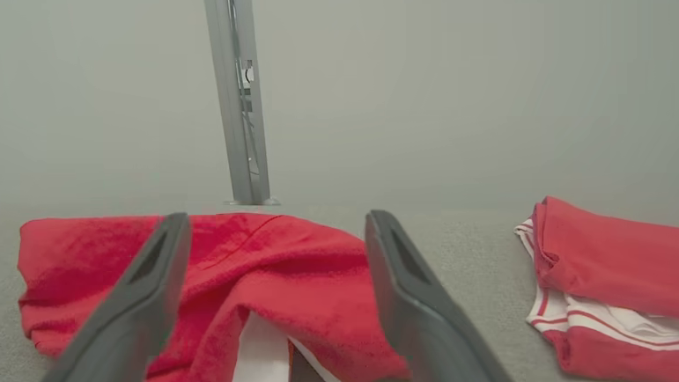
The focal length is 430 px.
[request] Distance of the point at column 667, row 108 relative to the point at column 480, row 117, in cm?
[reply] Around 25.7 centimeters.
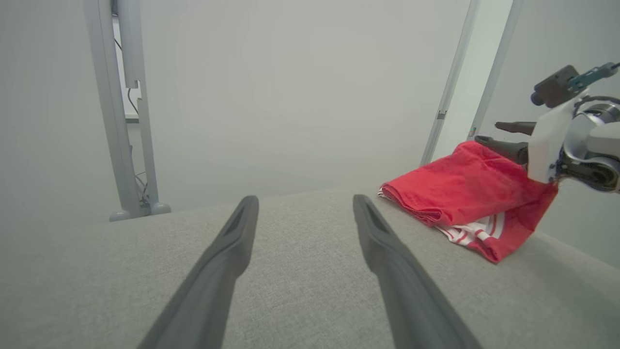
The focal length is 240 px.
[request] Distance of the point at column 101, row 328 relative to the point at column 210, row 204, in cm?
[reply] Around 48.4 centimeters.
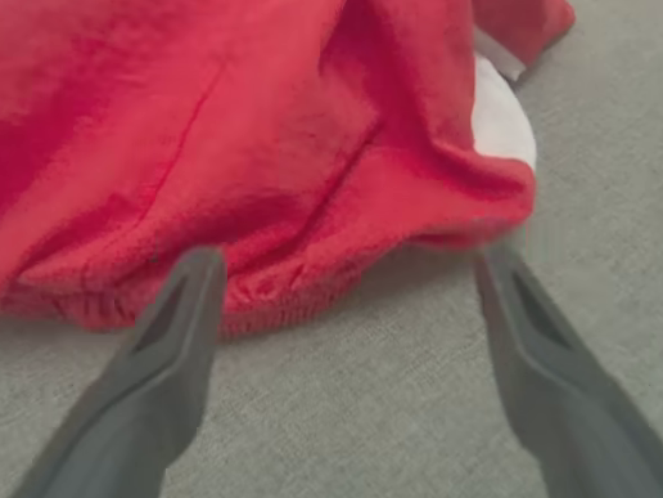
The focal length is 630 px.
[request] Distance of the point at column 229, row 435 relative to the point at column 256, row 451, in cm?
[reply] Around 0.8 centimeters.
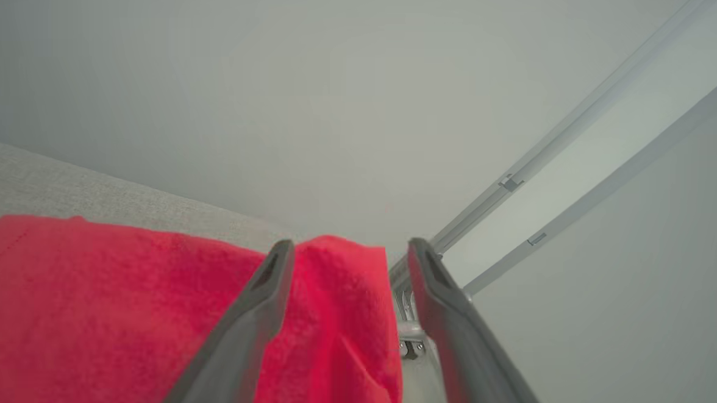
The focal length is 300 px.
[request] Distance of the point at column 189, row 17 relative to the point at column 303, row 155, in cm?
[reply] Around 24.1 centimeters.
